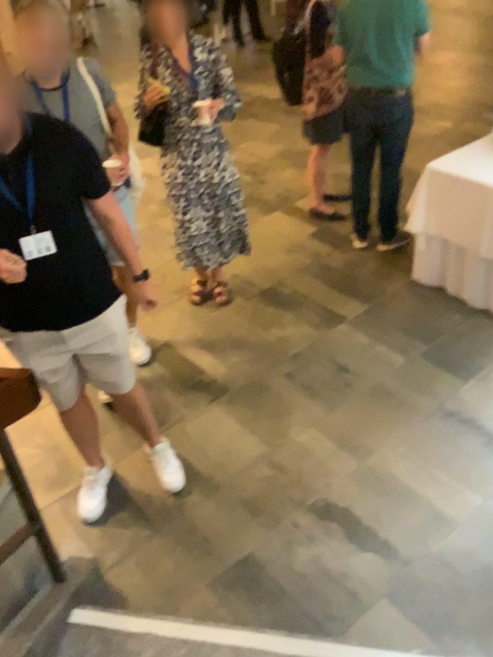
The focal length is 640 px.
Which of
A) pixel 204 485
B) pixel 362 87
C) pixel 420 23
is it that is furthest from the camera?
pixel 362 87

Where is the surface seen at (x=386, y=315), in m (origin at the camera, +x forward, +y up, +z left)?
(3.49, 0.07, -0.76)

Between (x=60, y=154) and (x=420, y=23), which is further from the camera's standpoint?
(x=420, y=23)

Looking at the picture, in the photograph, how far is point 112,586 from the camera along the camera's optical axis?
2348mm

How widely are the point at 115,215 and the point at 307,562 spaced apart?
1420 mm

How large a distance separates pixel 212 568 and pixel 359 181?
249 cm

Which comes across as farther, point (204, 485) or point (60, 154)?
point (204, 485)

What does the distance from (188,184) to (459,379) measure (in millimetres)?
1705

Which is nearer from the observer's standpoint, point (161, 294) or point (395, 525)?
point (395, 525)

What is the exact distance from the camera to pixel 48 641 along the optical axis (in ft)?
6.75

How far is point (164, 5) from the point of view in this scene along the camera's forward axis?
2976 mm

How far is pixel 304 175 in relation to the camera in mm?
4931

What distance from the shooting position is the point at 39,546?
7.50ft

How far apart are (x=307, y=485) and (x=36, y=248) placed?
145 centimetres

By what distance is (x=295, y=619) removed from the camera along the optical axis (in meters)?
2.21

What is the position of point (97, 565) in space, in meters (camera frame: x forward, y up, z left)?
(2.44, -0.88, 0.56)

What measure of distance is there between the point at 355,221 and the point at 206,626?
8.85ft

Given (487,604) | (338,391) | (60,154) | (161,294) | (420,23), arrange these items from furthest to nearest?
(161,294)
(420,23)
(338,391)
(487,604)
(60,154)

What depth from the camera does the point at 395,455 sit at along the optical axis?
273cm

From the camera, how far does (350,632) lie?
2159 mm

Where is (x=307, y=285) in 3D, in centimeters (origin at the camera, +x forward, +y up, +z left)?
(379, 26, -36)

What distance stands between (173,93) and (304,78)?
1.05 meters

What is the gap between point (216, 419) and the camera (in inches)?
119
